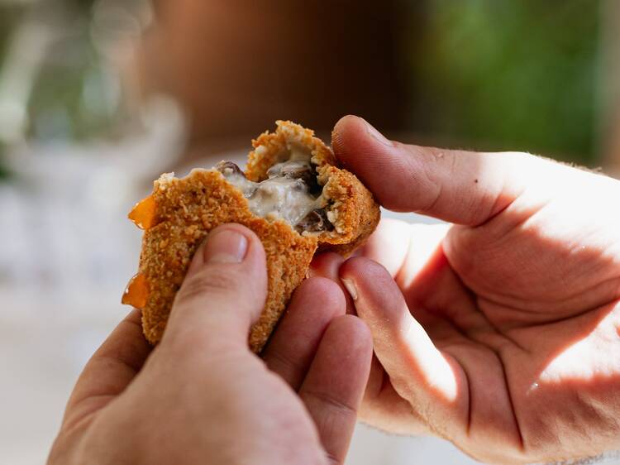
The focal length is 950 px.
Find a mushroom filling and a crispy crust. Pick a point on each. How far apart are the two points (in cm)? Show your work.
Mushroom filling: pixel (283, 194), depth ≈ 27.2 cm
Crispy crust: pixel (231, 206), depth ≈ 25.8 cm
Gap across the image ≈ 1.4 cm
Depth gap = 27.2 − 25.8 = 1.4 cm
Distance = √(gap across the image² + depth gap²) = √(1.4² + 1.4²) = 2.0 cm
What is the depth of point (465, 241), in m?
0.33
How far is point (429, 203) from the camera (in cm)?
29.8
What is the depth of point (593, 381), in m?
0.29
